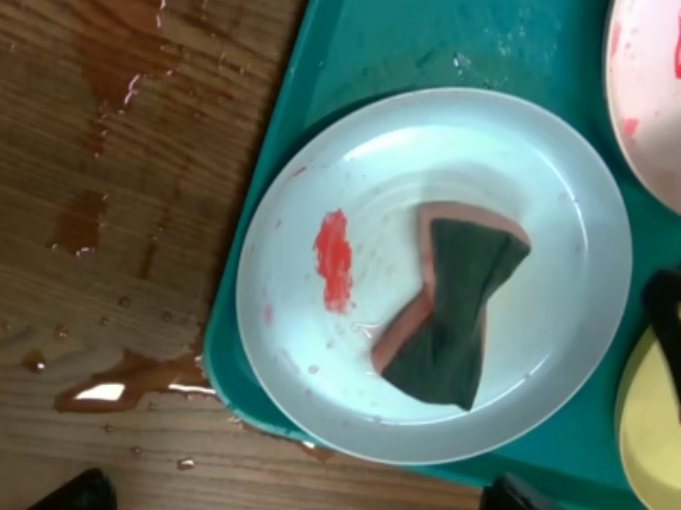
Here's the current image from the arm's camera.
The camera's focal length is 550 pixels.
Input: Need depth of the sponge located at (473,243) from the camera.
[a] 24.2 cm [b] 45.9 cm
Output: a
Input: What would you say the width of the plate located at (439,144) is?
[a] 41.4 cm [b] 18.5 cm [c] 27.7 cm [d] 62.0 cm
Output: b
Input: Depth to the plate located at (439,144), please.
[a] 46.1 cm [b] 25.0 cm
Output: b
